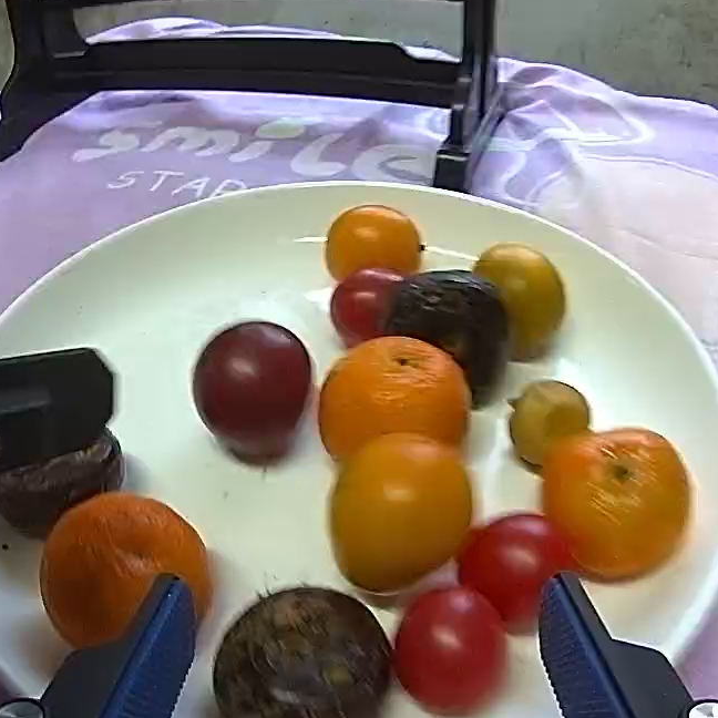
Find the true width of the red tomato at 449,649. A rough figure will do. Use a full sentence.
The estimated width of the red tomato at 449,649 is 26 mm.
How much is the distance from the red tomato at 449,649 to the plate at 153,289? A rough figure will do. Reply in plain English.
Straight-line distance, the red tomato at 449,649 to the plate at 153,289: 195 mm.
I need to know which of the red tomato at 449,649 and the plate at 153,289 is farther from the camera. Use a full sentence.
Measured from the camera, the farther of the red tomato at 449,649 and the plate at 153,289 is the plate.
